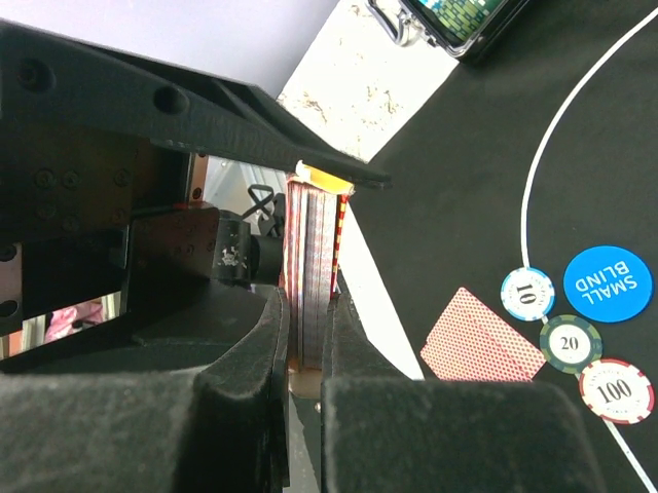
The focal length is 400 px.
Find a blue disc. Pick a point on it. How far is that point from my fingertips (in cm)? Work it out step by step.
Where the fingertips would meet: at (316, 302), depth ~ 14.9 cm
Blue disc: at (609, 282), depth ~ 26.0 cm
Forward = object depth - fingertip depth = 26.0 - 14.9 = 11.1 cm
Right of the fingertips ~ 18.6 cm
Down from the fingertips ~ 0.2 cm
Total distance = sqrt(forward**2 + right**2 + down**2) = sqrt(11.1**2 + 18.6**2 + 0.2**2) = 21.7 cm
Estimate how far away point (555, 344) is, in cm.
28.4
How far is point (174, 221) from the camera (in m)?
0.162
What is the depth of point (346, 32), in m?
0.498
